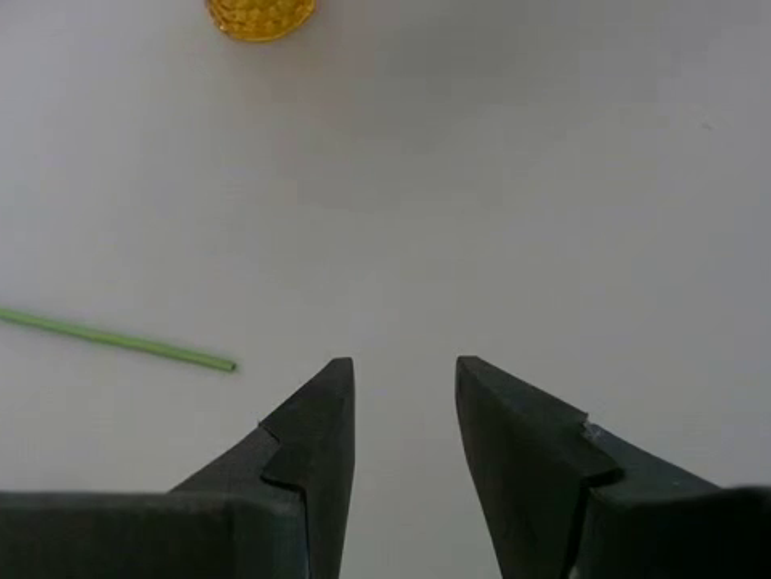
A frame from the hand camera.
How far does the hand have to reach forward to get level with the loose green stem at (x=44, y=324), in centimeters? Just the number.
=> 11.8
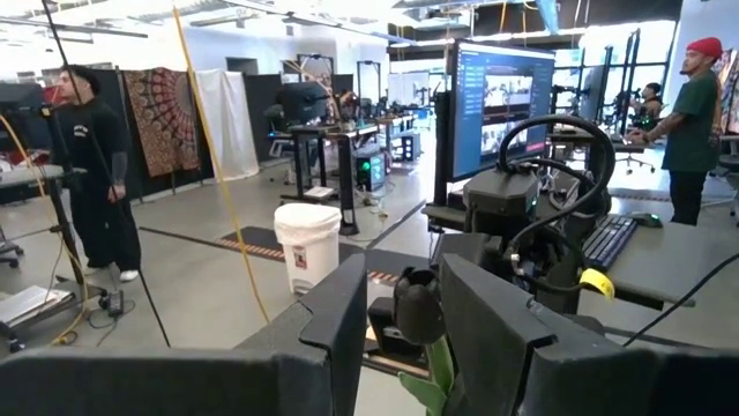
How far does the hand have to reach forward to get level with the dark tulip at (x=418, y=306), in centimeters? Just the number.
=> 9.0
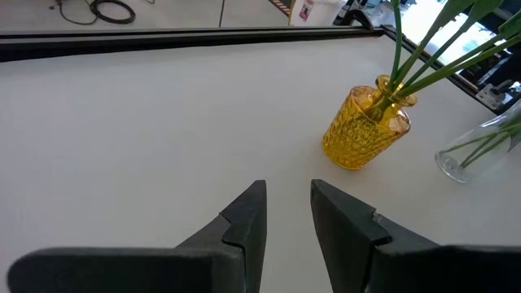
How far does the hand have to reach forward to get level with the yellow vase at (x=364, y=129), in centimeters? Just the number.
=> 16.0
